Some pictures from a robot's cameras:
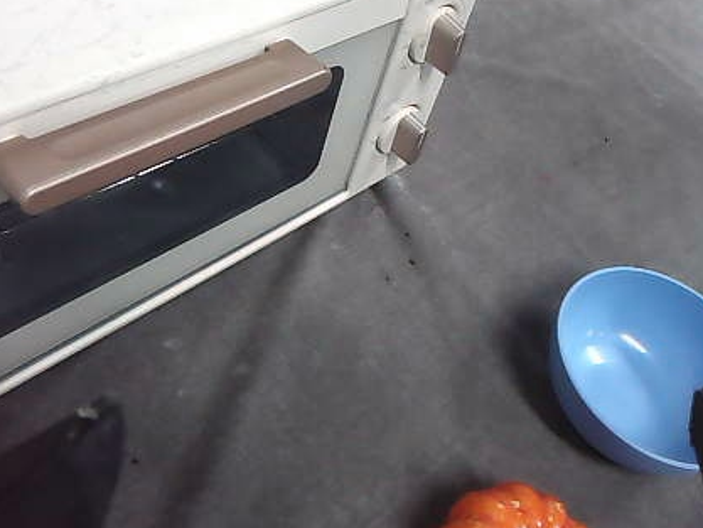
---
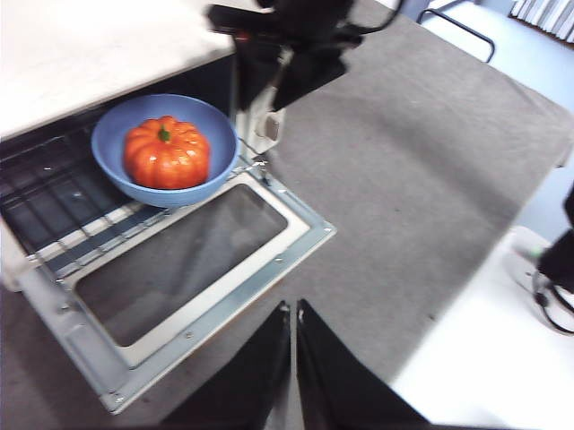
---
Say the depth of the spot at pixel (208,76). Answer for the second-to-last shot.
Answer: roughly 30.6 centimeters
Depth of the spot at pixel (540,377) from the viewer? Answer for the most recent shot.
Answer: roughly 45.8 centimeters
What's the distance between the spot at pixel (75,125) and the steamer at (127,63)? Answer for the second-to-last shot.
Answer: roughly 2.9 centimeters
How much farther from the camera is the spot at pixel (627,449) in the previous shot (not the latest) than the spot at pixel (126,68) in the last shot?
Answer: 8.2 centimeters
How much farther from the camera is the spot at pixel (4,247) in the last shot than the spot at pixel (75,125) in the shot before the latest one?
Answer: 6.9 centimeters
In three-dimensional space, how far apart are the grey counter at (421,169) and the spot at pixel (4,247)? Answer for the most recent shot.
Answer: roughly 54.6 centimeters
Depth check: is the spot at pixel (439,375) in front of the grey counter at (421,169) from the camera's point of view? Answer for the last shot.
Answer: yep
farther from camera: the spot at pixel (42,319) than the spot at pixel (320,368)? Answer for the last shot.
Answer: yep
